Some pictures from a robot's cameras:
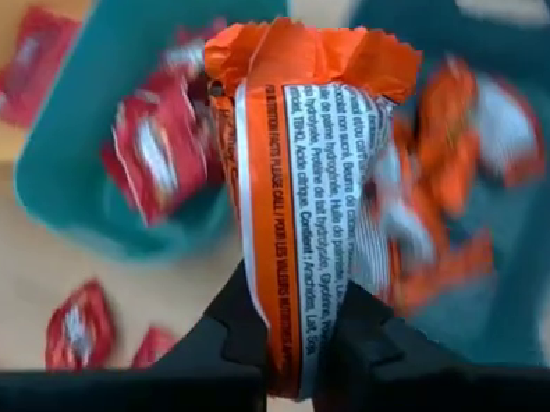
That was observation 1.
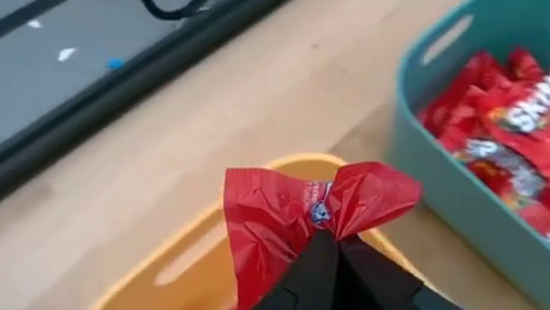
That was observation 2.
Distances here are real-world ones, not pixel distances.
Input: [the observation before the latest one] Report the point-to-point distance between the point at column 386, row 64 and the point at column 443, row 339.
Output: Approx. 8.7 in
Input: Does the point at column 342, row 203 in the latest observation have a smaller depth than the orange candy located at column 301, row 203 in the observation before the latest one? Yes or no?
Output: No
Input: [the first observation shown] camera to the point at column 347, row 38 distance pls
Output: Approx. 3.4 in
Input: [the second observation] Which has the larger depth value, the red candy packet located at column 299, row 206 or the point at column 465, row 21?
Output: The point at column 465, row 21
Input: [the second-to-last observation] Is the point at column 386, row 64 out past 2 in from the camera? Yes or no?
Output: Yes
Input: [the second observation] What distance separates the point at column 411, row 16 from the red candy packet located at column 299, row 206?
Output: Approx. 10.6 in
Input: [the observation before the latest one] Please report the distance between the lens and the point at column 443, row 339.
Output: Approx. 10.6 in
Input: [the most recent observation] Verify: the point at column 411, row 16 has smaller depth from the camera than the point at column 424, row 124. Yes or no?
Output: No
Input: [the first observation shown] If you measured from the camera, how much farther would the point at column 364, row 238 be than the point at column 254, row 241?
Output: Approx. 8.1 in
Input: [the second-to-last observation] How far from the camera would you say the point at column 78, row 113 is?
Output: Approx. 12.6 in
